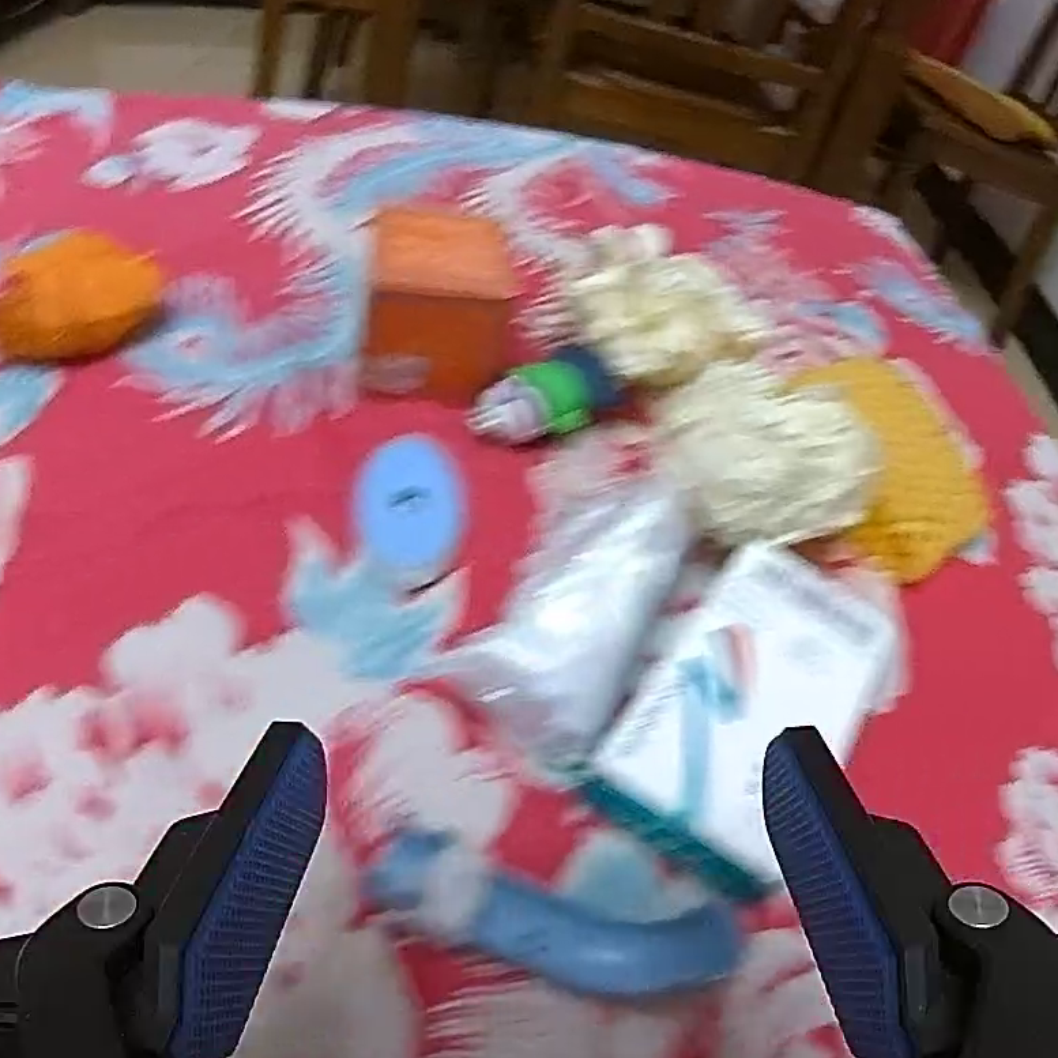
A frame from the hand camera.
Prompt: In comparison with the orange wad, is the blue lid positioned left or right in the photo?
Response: right

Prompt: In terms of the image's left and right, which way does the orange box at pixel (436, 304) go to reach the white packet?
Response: right

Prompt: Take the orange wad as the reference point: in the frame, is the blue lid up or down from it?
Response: down

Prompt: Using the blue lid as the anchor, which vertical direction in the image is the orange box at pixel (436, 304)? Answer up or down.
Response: up

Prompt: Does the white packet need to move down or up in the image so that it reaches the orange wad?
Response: up

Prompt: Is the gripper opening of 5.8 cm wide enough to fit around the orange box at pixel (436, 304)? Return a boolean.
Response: true

